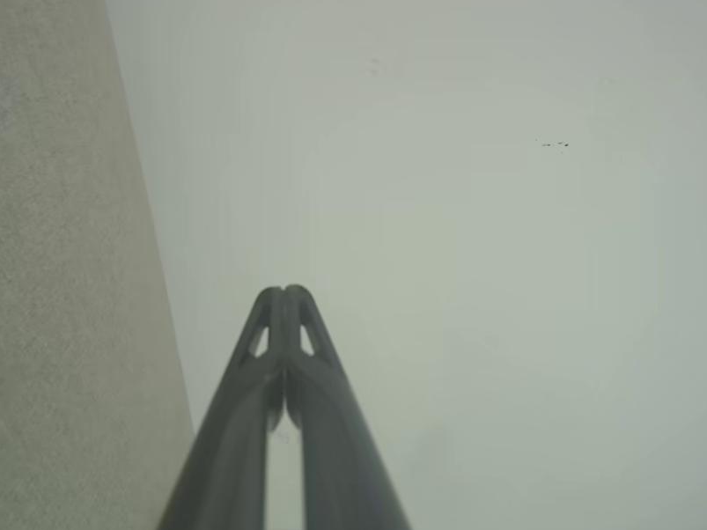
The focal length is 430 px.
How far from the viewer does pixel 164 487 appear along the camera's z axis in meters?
0.390

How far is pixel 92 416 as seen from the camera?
25.6cm

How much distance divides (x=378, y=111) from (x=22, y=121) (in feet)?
1.426

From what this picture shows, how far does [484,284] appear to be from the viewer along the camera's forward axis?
2.237 ft

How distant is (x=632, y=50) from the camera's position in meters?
0.543

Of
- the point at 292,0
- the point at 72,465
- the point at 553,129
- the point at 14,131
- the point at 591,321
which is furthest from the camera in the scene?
the point at 591,321

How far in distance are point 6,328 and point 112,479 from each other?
0.162 meters

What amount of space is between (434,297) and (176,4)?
1.730ft

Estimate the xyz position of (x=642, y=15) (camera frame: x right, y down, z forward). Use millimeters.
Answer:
(334, -290, 526)

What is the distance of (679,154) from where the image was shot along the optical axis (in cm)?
60.1

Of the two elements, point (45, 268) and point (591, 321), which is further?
point (591, 321)

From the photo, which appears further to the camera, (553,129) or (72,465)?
(553,129)

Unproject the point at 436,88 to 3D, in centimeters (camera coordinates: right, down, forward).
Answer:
(10.2, -22.1, 55.3)

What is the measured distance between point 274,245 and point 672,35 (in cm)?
56.3

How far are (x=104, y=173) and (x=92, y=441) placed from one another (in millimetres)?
179

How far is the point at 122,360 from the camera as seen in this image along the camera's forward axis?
0.989 feet

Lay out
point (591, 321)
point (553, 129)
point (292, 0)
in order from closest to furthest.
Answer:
point (292, 0), point (553, 129), point (591, 321)

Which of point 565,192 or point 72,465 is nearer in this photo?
point 72,465

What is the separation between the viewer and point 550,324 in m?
0.717

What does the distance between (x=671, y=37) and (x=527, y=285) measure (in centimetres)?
35.4

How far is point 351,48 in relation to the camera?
1.685 feet

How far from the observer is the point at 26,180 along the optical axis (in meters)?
0.192

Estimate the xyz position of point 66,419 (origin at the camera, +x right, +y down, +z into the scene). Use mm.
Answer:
(-164, 89, 226)
